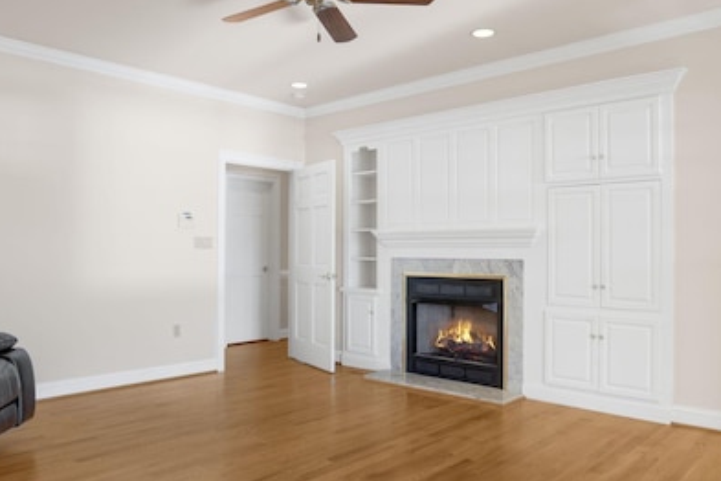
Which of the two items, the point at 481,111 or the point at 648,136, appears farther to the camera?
the point at 481,111

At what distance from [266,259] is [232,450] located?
5014mm

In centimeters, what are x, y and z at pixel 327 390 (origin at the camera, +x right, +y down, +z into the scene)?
(-29, 131, 491)

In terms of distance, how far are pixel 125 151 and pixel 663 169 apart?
4.40 meters

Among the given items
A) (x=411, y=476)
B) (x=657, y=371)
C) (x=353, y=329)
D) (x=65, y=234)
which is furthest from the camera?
(x=353, y=329)

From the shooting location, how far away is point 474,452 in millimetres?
3294

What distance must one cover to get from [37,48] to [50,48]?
0.09 metres

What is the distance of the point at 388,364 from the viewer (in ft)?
18.7

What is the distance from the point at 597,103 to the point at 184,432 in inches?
149

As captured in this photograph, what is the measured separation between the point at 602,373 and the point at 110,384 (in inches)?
160

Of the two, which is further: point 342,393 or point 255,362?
point 255,362

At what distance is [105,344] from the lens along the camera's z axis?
491 cm

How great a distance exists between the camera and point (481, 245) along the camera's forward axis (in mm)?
4891

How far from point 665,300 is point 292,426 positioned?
2747 mm

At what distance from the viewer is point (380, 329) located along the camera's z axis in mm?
5718

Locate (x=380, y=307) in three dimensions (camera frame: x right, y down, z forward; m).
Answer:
(0.21, 0.68, 5.70)

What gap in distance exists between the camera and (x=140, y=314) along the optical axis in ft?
16.9

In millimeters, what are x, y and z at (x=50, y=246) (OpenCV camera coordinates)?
(-2533, 58, 4639)

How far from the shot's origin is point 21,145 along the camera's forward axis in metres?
4.52

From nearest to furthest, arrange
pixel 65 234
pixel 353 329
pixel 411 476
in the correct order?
pixel 411 476
pixel 65 234
pixel 353 329

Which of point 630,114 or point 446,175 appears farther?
point 446,175

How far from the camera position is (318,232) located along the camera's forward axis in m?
5.97

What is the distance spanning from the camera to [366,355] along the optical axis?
5.86 m
